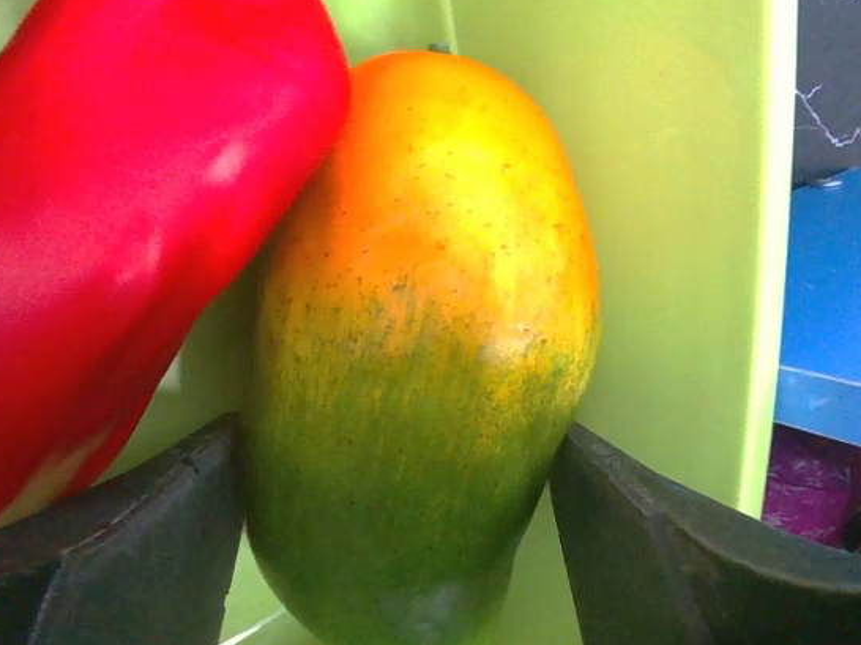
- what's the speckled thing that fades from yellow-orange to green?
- a mango
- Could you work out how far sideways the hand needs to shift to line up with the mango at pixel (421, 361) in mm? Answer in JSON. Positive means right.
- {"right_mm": 5}
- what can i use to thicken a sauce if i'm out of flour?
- cornstarch mixed with cold water
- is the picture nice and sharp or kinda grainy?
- it's a bit soft and grainy, with some bright glare on the shiny surfaces.
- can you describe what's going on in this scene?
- a yellow-orange and green mango sits between two dark gripper fingers inside a light green container. a shiny red item that looks like a pepper lies to its left. outside the container on the right there's something blue and a bit of crinkly purple material.
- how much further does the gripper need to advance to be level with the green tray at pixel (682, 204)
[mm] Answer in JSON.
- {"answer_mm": 13}
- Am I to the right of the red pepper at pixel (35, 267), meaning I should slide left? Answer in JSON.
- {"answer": true}
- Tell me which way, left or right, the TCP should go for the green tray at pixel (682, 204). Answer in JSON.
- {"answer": "right"}
